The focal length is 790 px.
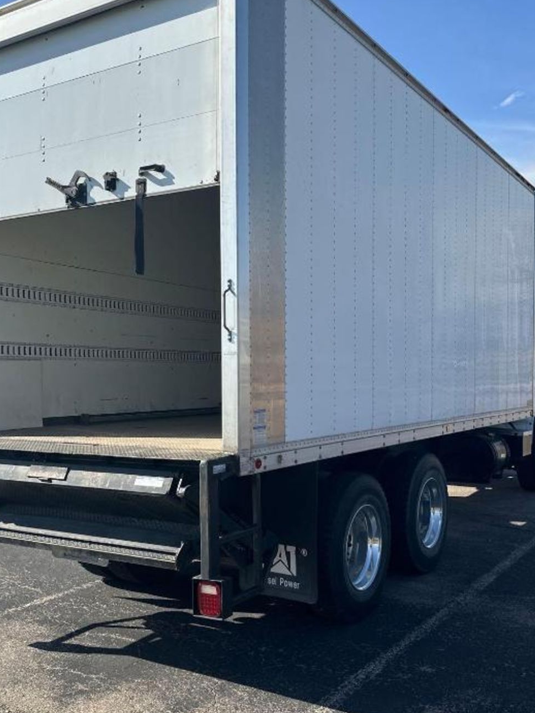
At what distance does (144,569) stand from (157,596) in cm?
30

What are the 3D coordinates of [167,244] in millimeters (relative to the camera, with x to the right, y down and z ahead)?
(-999, -1121, 8012)

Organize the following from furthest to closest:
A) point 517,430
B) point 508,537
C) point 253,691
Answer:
point 517,430 > point 508,537 > point 253,691

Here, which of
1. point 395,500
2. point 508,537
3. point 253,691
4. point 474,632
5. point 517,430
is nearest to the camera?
point 253,691

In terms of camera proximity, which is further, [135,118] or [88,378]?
[88,378]

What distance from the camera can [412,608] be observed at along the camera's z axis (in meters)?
5.91

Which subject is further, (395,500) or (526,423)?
(526,423)

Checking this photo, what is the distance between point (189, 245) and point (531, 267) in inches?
170

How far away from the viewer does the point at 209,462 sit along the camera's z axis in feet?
13.3

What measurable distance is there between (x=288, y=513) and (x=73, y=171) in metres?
2.57

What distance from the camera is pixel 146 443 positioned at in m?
5.10

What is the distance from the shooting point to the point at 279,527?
4.98 m

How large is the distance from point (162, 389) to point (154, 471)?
3.62m

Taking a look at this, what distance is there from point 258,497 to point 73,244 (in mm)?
3117

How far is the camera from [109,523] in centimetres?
493

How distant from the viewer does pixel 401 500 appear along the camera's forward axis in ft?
21.0

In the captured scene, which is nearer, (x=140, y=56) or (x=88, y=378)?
(x=140, y=56)

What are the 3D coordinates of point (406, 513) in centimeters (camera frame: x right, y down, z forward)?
(113, 127, 640)

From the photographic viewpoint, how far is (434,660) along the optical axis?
4.89 m

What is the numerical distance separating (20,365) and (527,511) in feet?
21.9

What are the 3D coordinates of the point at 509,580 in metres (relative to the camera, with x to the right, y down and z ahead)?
(2.06, 1.91, 6.68)

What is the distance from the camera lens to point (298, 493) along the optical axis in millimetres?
4946

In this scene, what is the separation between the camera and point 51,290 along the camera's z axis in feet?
21.1
